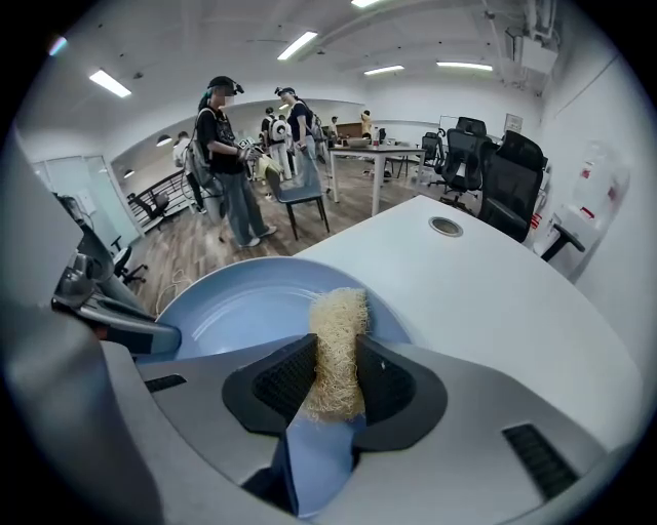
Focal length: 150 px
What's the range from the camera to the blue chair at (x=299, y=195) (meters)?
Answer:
1.33m
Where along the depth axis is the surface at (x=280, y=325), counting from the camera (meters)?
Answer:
0.14m
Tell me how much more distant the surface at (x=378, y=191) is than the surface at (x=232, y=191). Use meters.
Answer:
0.38m
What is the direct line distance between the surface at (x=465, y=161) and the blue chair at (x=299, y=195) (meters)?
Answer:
1.86m
